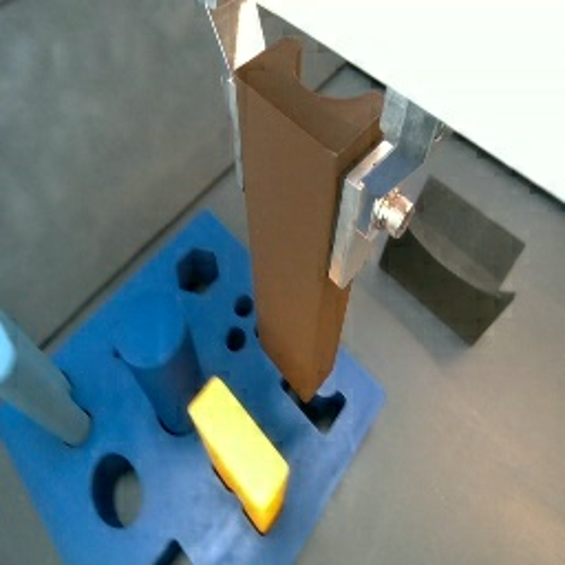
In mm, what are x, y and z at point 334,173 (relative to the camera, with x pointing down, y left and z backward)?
(-25, -18, -104)

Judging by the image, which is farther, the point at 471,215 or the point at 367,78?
the point at 367,78

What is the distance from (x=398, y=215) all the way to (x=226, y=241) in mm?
263

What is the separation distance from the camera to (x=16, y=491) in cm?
29.6

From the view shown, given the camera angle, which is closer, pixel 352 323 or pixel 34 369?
pixel 34 369

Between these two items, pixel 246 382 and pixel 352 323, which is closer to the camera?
pixel 246 382

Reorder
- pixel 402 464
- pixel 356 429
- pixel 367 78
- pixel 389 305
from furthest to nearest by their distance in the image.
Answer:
1. pixel 367 78
2. pixel 389 305
3. pixel 402 464
4. pixel 356 429

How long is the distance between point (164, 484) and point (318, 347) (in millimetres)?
157

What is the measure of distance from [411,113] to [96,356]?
0.955 feet

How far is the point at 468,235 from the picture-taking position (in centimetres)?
40.4

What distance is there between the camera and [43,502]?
0.248 meters

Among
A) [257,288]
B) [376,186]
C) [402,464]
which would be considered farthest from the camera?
[402,464]

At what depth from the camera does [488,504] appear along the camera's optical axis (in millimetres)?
303

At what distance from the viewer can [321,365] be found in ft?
0.649

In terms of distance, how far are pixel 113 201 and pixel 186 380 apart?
0.741ft

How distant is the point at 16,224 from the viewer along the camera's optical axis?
0.327 metres

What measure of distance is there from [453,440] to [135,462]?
0.282m

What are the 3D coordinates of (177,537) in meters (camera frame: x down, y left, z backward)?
(0.134, 0.069, -0.242)

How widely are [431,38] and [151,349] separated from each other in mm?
172

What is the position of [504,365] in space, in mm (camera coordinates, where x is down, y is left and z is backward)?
(63, -239, -359)

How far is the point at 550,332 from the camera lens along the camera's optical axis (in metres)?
0.377

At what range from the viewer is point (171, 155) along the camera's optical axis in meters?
0.409

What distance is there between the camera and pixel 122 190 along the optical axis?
38.1 centimetres
